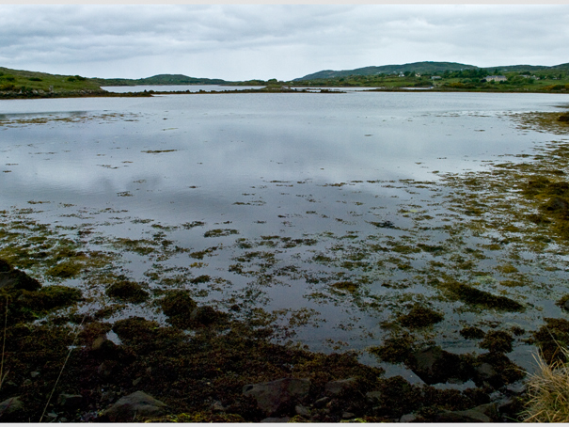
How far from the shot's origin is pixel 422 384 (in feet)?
18.3

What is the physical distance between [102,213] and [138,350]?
6915 mm

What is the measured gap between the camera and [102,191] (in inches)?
563

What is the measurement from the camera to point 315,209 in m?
12.6

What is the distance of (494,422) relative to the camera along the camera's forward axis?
4.65 metres

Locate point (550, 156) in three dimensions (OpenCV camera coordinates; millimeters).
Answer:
(11897, -2557, 21454)

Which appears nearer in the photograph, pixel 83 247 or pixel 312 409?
pixel 312 409

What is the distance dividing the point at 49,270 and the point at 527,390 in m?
7.87

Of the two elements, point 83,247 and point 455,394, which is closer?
point 455,394

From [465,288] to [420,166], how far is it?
39.2 ft

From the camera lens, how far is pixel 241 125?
3621 centimetres

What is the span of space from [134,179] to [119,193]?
2157 millimetres

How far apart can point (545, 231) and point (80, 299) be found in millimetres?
10228

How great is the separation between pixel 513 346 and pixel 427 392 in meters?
1.83

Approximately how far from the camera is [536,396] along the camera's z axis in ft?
15.4

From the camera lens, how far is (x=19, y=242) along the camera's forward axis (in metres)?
9.71

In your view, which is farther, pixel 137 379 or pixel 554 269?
pixel 554 269

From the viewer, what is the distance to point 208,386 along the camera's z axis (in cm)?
524

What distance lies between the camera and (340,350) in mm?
6199

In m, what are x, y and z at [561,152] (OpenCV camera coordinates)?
(13.00, -2.86, 22.53)

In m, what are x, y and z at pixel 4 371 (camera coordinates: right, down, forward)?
(-3.44, 1.95, 5.34)

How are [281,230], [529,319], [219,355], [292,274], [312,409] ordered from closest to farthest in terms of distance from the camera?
[312,409] → [219,355] → [529,319] → [292,274] → [281,230]

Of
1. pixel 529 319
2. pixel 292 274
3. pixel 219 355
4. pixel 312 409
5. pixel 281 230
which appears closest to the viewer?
pixel 312 409
